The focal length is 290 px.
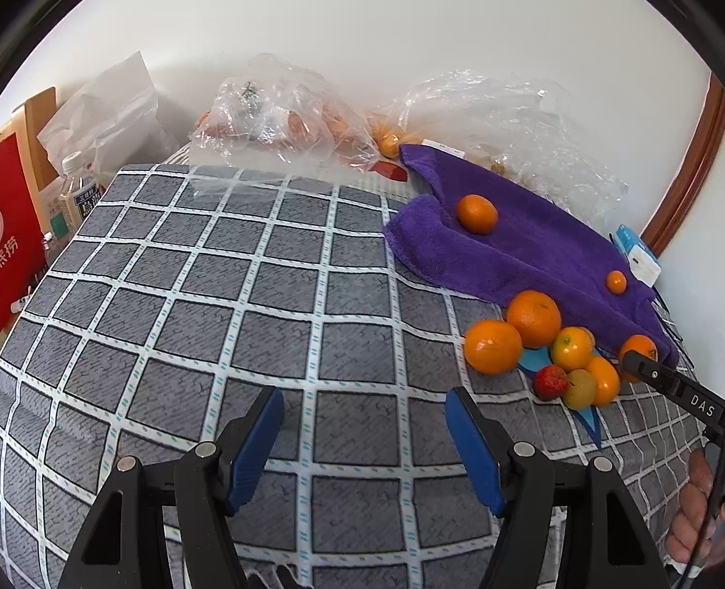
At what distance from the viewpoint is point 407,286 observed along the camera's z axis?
0.607ft

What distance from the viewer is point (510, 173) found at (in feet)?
1.192

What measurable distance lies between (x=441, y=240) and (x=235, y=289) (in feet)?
0.415

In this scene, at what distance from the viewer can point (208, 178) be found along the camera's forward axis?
20.4cm

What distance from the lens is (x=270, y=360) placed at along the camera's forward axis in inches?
5.12

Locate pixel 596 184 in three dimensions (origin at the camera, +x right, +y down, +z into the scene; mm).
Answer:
(393, -197, 354)

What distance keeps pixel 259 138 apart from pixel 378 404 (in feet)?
0.818

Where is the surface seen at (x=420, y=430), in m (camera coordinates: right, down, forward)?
(0.026, 0.061, 0.121)

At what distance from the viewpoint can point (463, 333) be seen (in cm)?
17.2

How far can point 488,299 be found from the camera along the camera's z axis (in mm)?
195

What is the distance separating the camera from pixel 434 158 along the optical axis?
0.958ft

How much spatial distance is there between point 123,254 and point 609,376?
34.2 centimetres

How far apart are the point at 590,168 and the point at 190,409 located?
1.862ft

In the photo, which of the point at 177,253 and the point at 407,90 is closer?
the point at 177,253

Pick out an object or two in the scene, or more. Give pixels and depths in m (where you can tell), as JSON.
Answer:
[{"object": "red bag", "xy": [7, 242]}, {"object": "red fruit", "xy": [550, 383], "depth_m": 0.143}, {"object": "purple towel", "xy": [522, 242], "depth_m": 0.273}]

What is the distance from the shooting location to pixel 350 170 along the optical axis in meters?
0.238

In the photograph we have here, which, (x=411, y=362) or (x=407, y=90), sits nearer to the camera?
(x=411, y=362)
